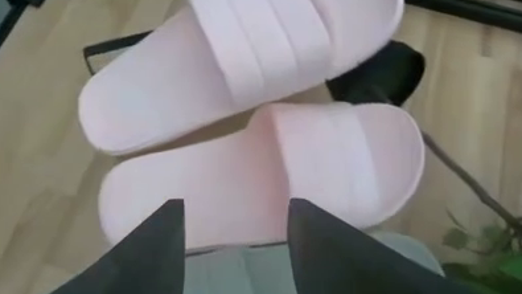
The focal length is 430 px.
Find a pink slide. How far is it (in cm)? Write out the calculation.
Pixel: (332, 154)
Edges: (99, 201), (423, 148)
Apparent size = √((423 − 99)² + (201 − 148)²) = 328 px
Actual size ≈ 24.5 cm
Depth = focal length × actual size / apparent size = 430 × 24.5 / 328 = 32.1 cm
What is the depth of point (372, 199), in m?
0.29
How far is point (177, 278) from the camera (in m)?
0.09
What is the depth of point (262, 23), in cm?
28.2
